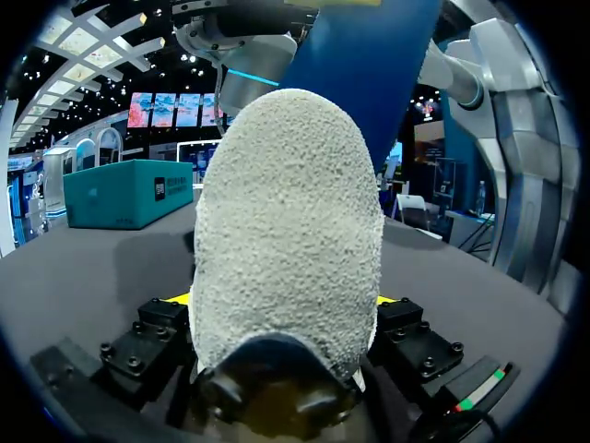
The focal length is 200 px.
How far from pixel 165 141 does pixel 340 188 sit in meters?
5.444

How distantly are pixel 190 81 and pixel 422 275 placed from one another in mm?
5707

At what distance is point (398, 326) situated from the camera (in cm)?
6.4

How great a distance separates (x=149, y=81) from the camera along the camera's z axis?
306.4 cm

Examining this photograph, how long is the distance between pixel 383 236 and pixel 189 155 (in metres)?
5.166

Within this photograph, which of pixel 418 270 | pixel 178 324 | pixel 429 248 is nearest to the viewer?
pixel 178 324

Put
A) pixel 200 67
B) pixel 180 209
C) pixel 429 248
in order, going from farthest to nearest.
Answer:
pixel 200 67, pixel 180 209, pixel 429 248

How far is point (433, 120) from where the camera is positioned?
2604mm

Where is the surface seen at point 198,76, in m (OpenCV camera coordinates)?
(-2.331, -3.754, 3.627)

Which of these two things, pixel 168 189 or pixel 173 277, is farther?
pixel 168 189

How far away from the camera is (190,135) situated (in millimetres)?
4201

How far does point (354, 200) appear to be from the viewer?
0.062 metres

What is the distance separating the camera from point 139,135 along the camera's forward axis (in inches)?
142.80

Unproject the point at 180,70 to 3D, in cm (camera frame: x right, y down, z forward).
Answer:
(-278.0, -385.8, 329.8)

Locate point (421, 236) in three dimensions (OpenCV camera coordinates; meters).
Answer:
(0.283, 0.033, 0.344)

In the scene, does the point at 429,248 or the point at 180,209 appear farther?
the point at 180,209

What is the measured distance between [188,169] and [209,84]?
5.010 metres

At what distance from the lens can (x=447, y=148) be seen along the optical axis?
1.574 meters

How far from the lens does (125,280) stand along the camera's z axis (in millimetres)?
150

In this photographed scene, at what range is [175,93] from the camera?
142.84 inches

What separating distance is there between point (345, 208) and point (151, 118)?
566.3 centimetres

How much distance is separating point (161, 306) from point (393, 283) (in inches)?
8.14
